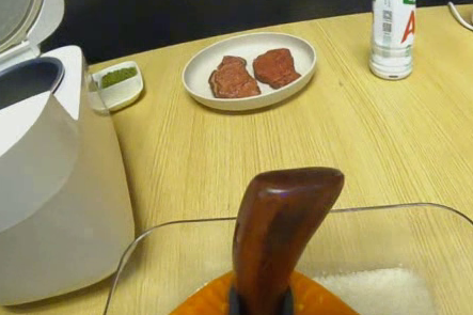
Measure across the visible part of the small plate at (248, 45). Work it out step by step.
True size ≈ 20.8 cm
Opposite edges: (184, 85), (316, 58)
Size in pixels = √((316 - 184)² + (85 - 58)²) = 135 px
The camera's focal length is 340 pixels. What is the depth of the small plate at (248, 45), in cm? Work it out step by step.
Depth = focal length × true size / size in pixels = 340 × 20.8 / 135 = 52.4 cm
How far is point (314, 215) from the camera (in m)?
0.087
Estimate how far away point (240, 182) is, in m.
0.353
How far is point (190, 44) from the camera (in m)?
0.686
